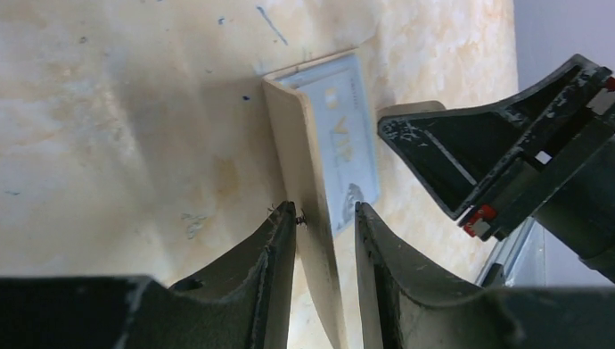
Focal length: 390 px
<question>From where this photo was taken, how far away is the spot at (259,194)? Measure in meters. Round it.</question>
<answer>0.19</answer>
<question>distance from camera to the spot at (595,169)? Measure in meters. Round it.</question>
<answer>0.17</answer>
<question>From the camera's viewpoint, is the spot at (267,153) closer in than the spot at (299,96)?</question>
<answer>No.</answer>
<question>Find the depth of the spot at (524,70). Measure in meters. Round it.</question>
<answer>0.48</answer>
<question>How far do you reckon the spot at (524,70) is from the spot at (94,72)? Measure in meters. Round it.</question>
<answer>0.51</answer>
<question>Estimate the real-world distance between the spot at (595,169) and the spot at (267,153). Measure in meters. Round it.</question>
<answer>0.15</answer>
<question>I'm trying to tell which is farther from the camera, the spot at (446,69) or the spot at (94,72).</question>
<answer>spot at (446,69)</answer>
